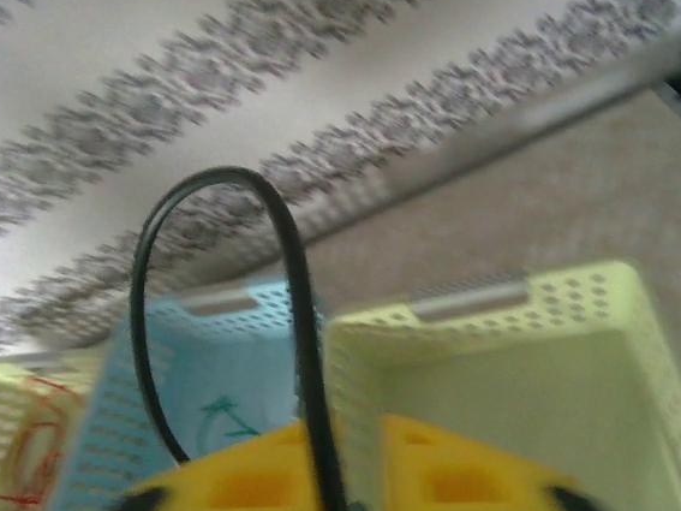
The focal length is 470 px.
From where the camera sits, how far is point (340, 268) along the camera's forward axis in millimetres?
481

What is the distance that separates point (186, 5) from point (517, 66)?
28.0 centimetres

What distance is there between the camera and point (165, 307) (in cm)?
44.6

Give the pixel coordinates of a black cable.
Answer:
[285, 236]

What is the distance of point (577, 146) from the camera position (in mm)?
431

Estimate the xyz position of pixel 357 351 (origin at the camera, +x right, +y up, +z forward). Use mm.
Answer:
(13, -74, 362)

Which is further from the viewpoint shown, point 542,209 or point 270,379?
point 270,379

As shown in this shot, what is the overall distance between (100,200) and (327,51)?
259 mm

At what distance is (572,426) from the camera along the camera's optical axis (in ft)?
1.016

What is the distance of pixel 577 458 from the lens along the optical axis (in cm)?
29.9

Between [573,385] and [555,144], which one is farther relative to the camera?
[555,144]

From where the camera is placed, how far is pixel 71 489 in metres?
0.373

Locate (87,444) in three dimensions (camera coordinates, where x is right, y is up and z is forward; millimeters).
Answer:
(-211, -157, 395)

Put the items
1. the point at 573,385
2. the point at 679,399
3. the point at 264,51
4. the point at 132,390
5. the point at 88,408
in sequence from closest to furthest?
the point at 679,399, the point at 573,385, the point at 264,51, the point at 88,408, the point at 132,390

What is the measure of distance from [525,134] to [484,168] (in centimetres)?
5.6

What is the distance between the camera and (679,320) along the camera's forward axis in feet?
1.039

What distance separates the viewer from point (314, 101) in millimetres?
416

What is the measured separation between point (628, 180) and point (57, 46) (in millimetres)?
462

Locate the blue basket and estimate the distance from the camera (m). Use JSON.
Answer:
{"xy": [96, 458], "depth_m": 0.397}
